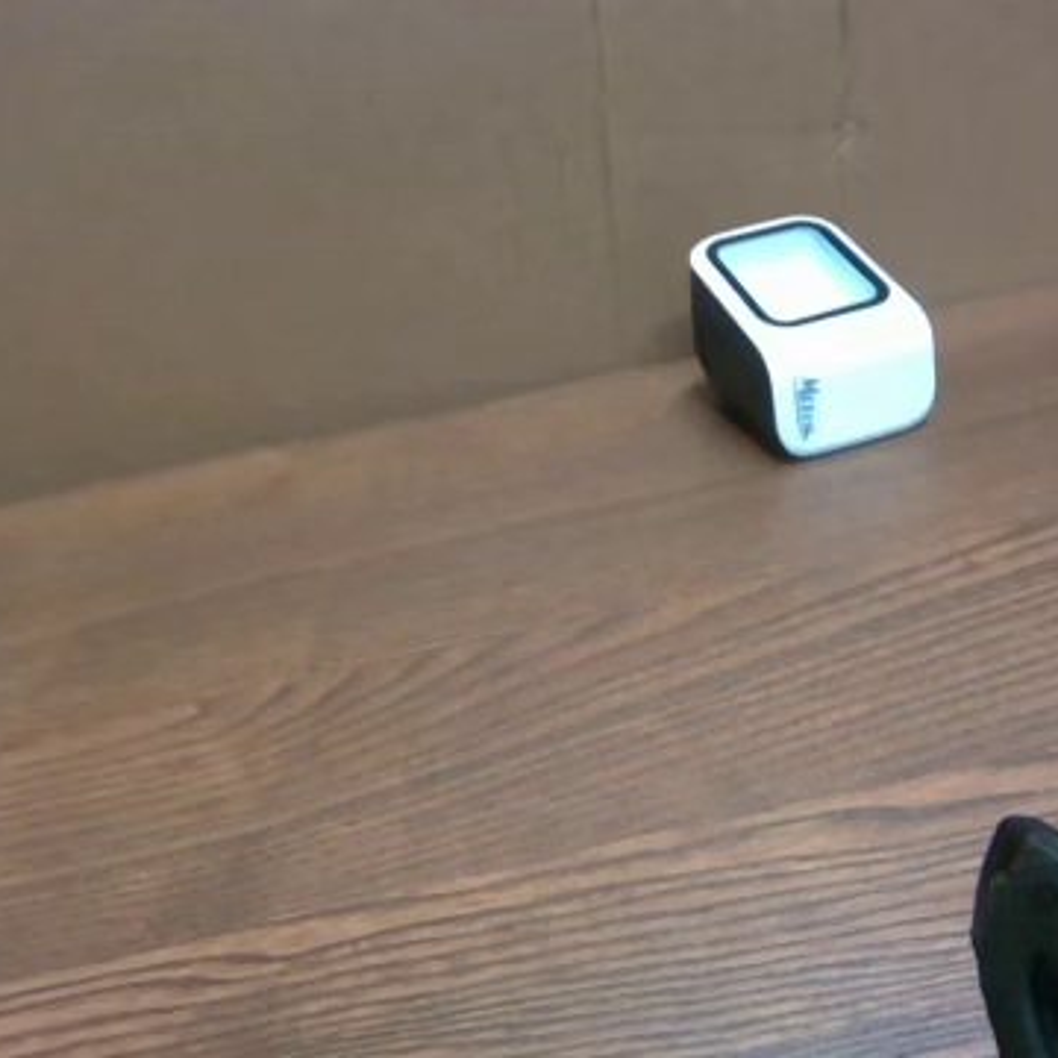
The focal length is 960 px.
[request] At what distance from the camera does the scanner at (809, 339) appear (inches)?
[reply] Roughly 18.2 in.
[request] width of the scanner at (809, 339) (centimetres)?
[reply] Maybe 11.3 cm.
